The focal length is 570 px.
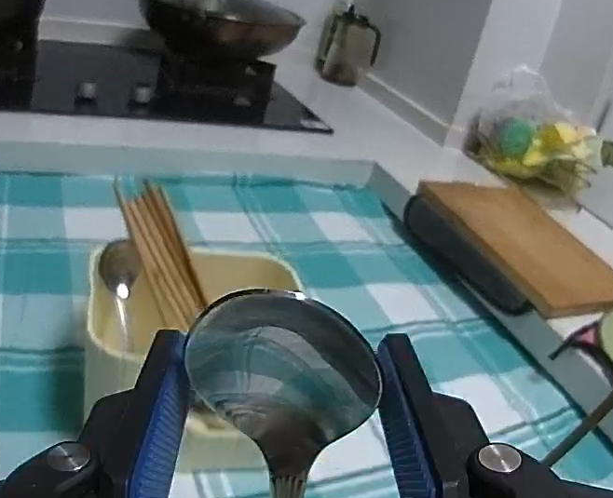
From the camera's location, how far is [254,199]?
2.730 feet

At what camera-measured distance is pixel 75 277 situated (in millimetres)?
571

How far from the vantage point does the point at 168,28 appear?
3.042 ft

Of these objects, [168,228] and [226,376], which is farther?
[168,228]

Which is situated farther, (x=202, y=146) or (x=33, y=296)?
(x=202, y=146)

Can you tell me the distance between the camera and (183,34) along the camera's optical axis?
3.019 feet

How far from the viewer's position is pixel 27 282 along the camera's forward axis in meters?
0.540

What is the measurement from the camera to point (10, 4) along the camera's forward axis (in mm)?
784

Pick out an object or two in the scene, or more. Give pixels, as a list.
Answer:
- cream utensil box (122, 368)
- metal spoon (284, 378)

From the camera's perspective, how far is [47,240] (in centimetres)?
60.9

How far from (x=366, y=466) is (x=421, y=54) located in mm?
944

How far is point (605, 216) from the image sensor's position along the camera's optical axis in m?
1.001

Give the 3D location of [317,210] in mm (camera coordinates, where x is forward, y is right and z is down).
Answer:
(856, 16, -57)

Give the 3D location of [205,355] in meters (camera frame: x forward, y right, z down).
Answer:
(0.105, -0.019, 0.020)

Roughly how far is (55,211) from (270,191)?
326mm

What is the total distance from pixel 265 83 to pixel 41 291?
2.148 feet

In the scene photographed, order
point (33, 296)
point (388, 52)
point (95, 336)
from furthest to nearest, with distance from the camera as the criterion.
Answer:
point (388, 52) → point (33, 296) → point (95, 336)

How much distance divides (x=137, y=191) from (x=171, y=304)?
36.0cm
